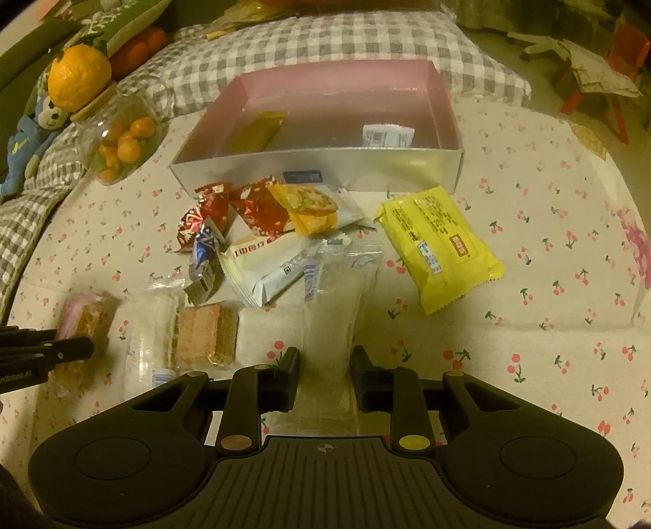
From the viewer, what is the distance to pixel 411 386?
8.2 cm

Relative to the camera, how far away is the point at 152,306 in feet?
0.676

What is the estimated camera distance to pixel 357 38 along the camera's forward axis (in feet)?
0.999

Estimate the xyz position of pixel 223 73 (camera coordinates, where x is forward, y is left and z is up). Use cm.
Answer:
(34.6, 15.0, 30.0)

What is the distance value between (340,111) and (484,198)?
194 millimetres

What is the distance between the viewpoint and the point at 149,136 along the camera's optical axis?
0.349 meters

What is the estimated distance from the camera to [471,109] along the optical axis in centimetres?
29.0

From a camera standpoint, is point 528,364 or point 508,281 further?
point 508,281

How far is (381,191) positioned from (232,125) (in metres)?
0.223

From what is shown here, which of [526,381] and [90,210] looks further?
[90,210]

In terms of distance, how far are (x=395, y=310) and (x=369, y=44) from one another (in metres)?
0.343

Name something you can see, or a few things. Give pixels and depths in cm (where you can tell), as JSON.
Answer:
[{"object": "gold packet", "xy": [260, 132], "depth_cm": 29.6}, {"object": "clear-wrapped pale snack", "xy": [337, 301]}, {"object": "white-labelled packet", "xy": [387, 136], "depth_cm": 25.7}, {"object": "white bar", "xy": [150, 325], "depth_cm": 19.9}, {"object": "yellow packet", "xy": [440, 243], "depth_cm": 18.3}, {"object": "pink box", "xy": [317, 162], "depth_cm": 22.3}]

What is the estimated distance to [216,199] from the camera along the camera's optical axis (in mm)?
230

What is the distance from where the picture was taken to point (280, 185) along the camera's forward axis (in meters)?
0.201

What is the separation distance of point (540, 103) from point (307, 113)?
1.094 meters

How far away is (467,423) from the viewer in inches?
2.42

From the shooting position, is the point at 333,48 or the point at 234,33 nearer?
the point at 333,48

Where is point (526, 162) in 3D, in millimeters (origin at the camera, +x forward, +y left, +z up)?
(239, -199, 118)
